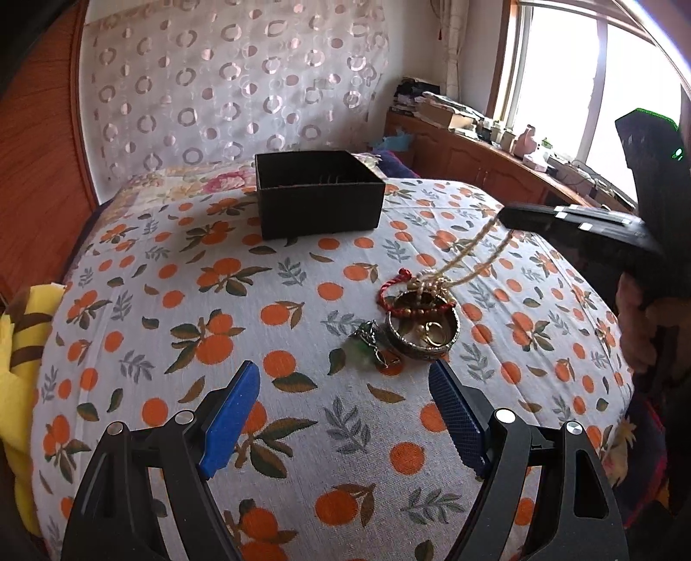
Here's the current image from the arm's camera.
<question>Nearer to camera: the spot at x=515, y=345, or the spot at x=260, y=443?</question>
<answer>spot at x=260, y=443</answer>
<question>am i right that the spot at x=519, y=161 is further from camera than the spot at x=343, y=400</question>
<answer>yes</answer>
<question>Along the viewing direction, how far away is the spot at x=271, y=217, in metres? Number only.</question>
<answer>0.239</answer>
<question>Distance of the spot at x=192, y=133 from the lens, in metres? Number only.</question>
<answer>1.427</answer>
